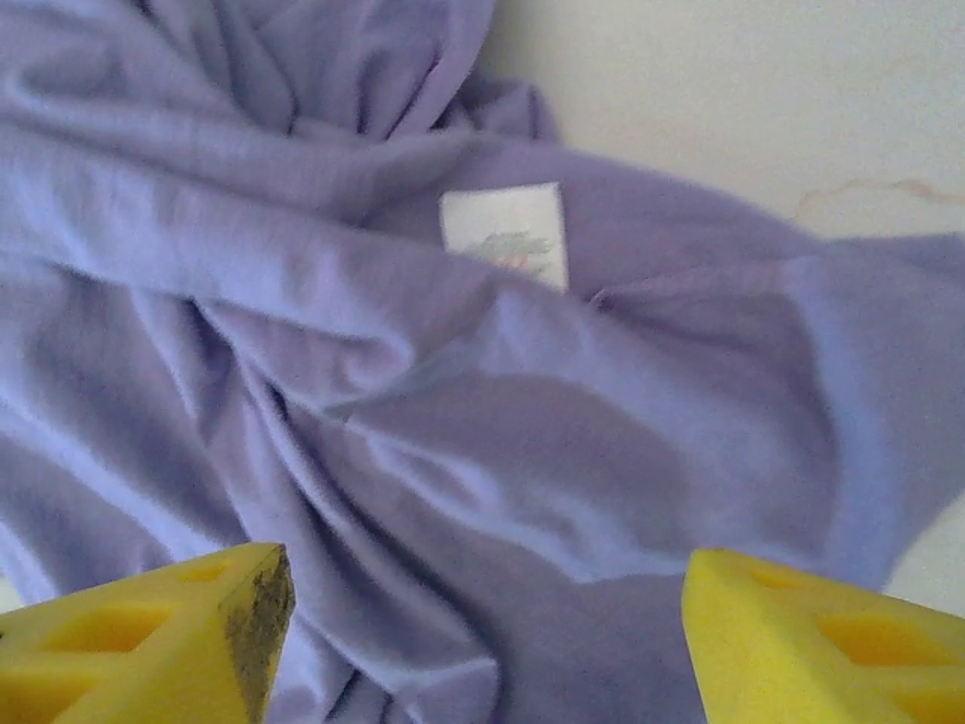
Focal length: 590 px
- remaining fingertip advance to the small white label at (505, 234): 3.0in
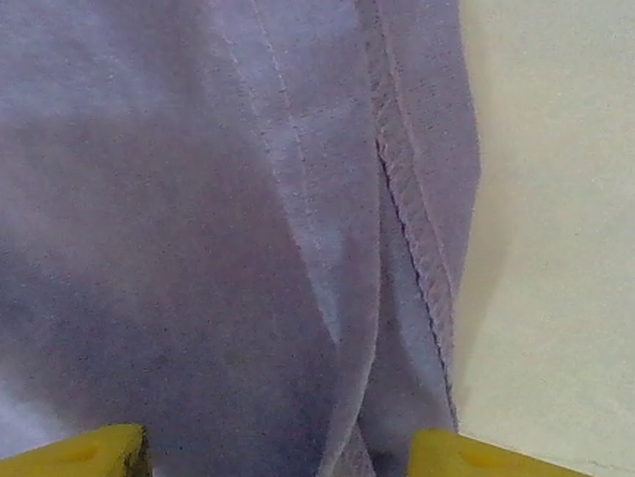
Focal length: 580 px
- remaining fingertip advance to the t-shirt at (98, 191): 1.0in
